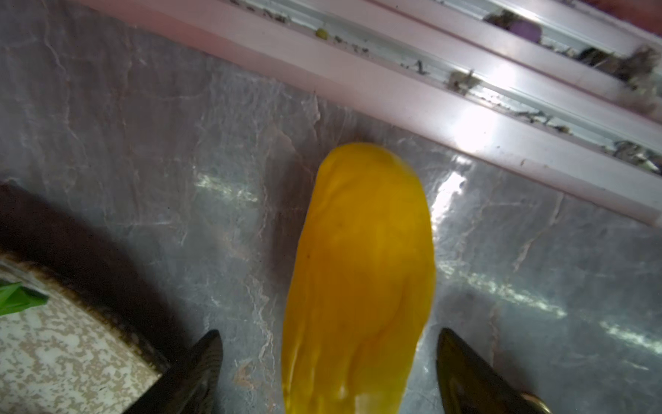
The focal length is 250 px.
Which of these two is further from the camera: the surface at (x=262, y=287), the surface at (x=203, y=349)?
Between the surface at (x=262, y=287) and the surface at (x=203, y=349), the one lying at greater depth is the surface at (x=262, y=287).
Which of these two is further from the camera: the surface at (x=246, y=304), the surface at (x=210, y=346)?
Between the surface at (x=246, y=304) and the surface at (x=210, y=346), the one lying at greater depth is the surface at (x=246, y=304).
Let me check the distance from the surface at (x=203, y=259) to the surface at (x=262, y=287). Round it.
A straight line from the surface at (x=203, y=259) to the surface at (x=262, y=287) would be 3 cm long.
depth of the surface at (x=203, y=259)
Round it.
As far as I can tell, the surface at (x=203, y=259) is 12 cm from the camera.
